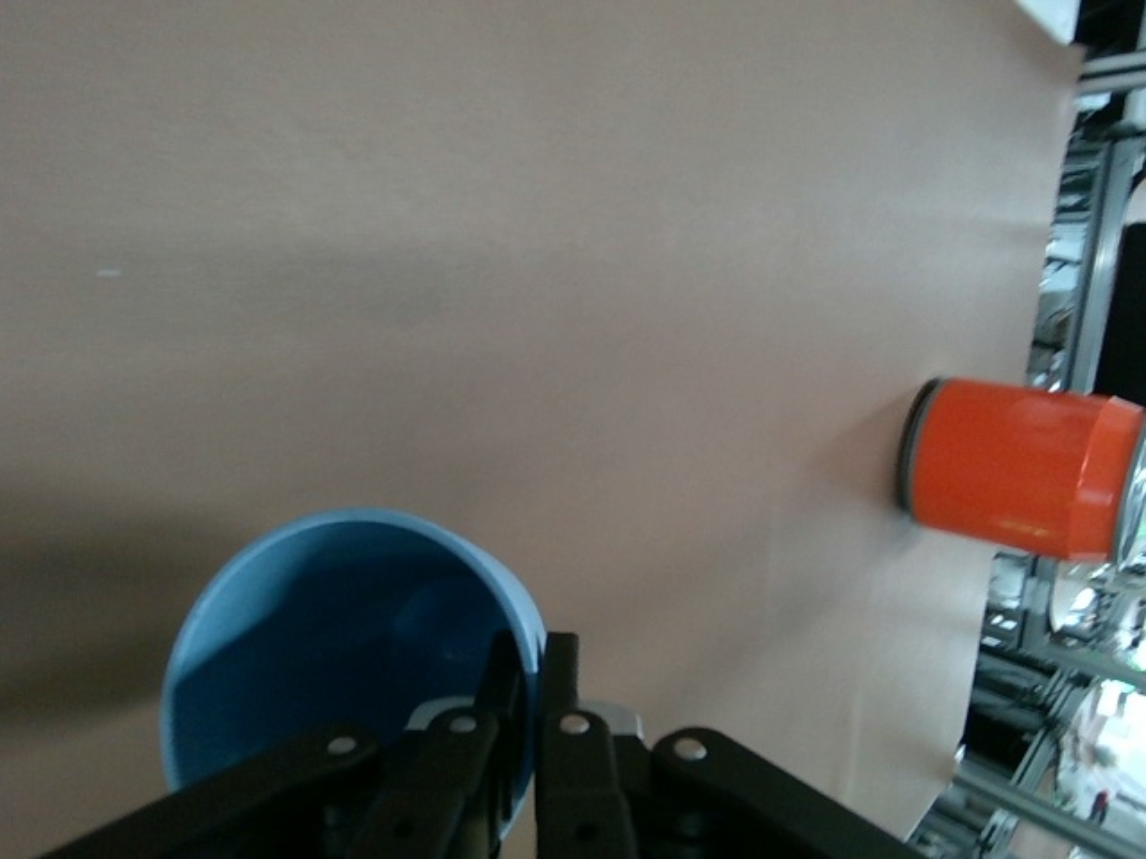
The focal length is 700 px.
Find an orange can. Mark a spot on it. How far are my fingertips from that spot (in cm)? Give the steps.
Where the fingertips would meet: pixel (535, 699), depth ≈ 16.4 cm
Orange can: pixel (1028, 469), depth ≈ 68.0 cm
Forward = object depth - fingertip depth = 68.0 - 16.4 = 51.6 cm
Right of the fingertips ≈ 45.5 cm
Down from the fingertips ≈ -3.0 cm
Distance = sqrt(forward^2 + right^2 + down^2) = sqrt(51.6^2 + 45.5^2 + (-3.0)^2) = 68.9 cm
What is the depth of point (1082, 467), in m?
0.65
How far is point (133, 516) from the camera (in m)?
0.25
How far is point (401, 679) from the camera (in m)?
0.23
